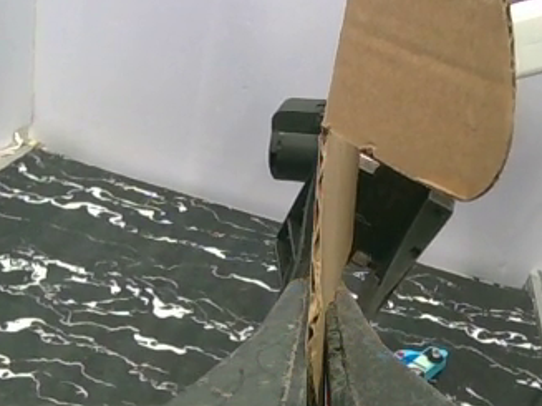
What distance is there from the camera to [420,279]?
819mm

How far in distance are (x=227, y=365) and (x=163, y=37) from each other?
2.684 ft

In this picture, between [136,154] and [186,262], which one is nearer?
[186,262]

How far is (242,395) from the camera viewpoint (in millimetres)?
82

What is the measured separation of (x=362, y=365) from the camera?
3.66 inches

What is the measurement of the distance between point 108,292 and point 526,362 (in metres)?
0.47

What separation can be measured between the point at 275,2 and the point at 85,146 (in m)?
0.36

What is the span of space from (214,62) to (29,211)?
0.966ft

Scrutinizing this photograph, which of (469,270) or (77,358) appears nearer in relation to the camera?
(77,358)

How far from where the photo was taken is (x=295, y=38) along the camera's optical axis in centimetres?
82.0

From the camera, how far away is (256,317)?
2.272 feet

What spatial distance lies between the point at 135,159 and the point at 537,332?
0.60 m

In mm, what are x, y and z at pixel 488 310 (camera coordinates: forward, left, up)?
(783, -270, -133)

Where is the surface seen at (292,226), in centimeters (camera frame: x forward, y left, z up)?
(48.6, -1.7, -1.7)

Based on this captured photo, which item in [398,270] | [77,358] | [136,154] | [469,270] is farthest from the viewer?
[136,154]

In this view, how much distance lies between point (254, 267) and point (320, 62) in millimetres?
273

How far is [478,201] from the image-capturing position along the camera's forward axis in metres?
0.85

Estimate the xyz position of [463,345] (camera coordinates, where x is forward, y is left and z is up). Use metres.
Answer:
(0.717, -0.218, -0.161)

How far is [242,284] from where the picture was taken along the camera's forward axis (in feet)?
2.42

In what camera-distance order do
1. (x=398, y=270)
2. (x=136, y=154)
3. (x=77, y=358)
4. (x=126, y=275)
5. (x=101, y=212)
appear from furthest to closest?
1. (x=136, y=154)
2. (x=101, y=212)
3. (x=126, y=275)
4. (x=77, y=358)
5. (x=398, y=270)

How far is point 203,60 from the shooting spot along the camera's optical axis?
863mm

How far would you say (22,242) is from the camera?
73.0 cm

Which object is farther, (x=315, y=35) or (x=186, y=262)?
(x=315, y=35)
